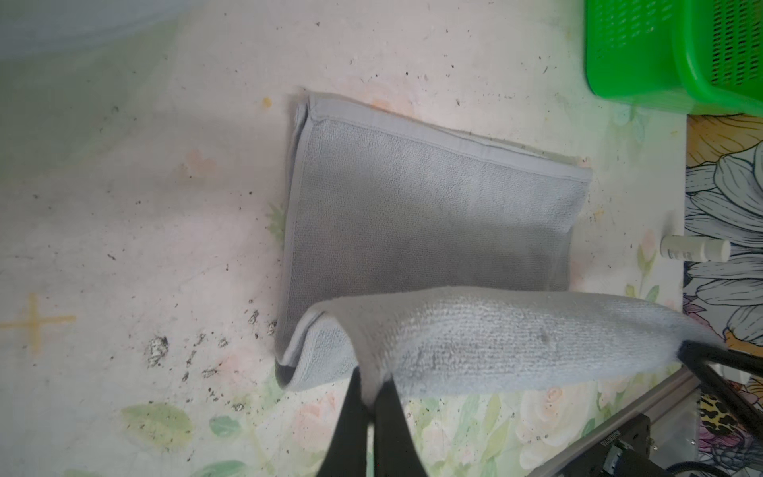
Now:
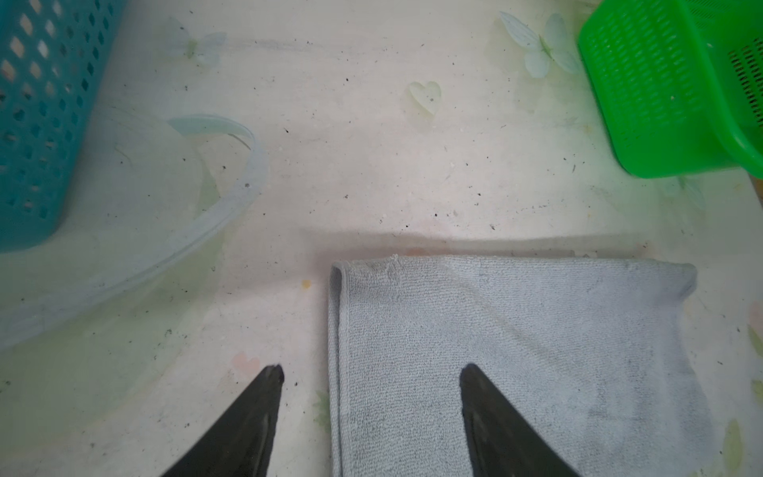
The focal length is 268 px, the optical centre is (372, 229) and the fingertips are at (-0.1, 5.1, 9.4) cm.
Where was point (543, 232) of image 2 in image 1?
[503, 122]
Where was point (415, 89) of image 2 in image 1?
out of view
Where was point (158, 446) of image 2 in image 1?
[108, 214]
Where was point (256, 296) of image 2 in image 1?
[212, 99]
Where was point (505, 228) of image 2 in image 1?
[469, 107]
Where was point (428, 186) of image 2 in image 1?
[405, 41]
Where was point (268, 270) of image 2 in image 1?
[227, 76]
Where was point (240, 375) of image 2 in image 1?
[194, 170]
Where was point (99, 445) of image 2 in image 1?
[43, 198]
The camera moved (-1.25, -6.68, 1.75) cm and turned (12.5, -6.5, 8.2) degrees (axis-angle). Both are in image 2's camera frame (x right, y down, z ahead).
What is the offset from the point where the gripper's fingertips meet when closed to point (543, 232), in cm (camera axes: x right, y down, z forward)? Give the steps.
In image 1: (503, 122)
Lens distortion: small, but non-square pixels can throw off triangulation
Depth by eye ≈ 26.1 cm
Right of the camera = (x − centre x) × depth / focal length = (543 − 372) × 26.1 / 268 = 16.7 cm
Down from the camera = (y − centre y) × depth / focal length = (232 − 229) × 26.1 / 268 = 0.3 cm
Offset = (right, down, depth) − fingertips = (16.7, 0.3, 26.1) − (-0.1, 5.1, 9.4) = (16.8, -4.8, 16.7) cm
Is that point where the fingertips would close? no
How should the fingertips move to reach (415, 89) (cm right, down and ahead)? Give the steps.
In image 1: out of view, so can't triangulate
Depth by eye ≈ 25.3 cm
Right of the camera ≈ 4.2 cm
Down from the camera ≈ -12.4 cm
Offset = (right, down, depth) − fingertips = (4.2, -12.4, 25.3) − (-0.1, 5.1, 9.4) = (4.3, -17.5, 15.9) cm
Is that point where the fingertips would close? no
